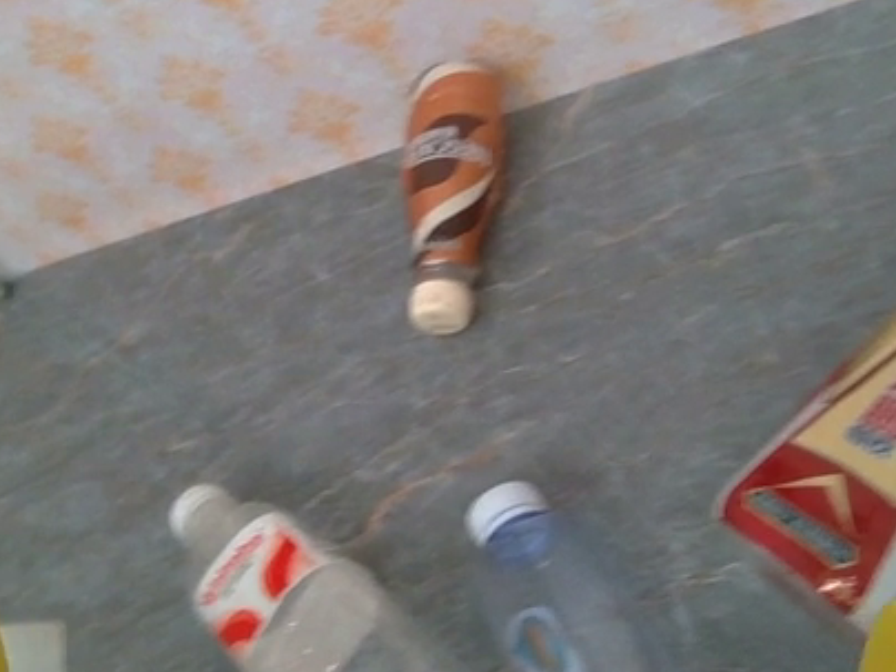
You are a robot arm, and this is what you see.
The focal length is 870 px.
is the red-and-white label located at 271,555 over 2.4 centimetres wide
Yes.
How far is the red-and-white label located at 271,555 located from the cap located at 506,500? In cm, please. Don't use digits.
Eleven centimetres.
How far is the cap located at 506,500 from where the picture was taken? In cm, please. Don't use digits.
Thirty-six centimetres.
